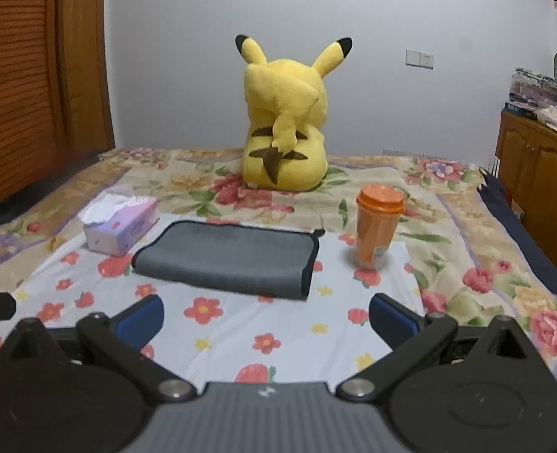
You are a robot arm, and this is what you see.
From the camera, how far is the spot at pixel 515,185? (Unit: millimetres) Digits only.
1359

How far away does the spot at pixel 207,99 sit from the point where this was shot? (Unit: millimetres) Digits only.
1738

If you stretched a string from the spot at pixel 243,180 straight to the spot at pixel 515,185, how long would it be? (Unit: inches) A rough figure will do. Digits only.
59

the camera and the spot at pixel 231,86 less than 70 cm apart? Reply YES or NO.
NO

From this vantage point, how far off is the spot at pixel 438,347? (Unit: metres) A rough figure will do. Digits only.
0.07

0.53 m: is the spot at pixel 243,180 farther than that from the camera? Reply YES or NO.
YES

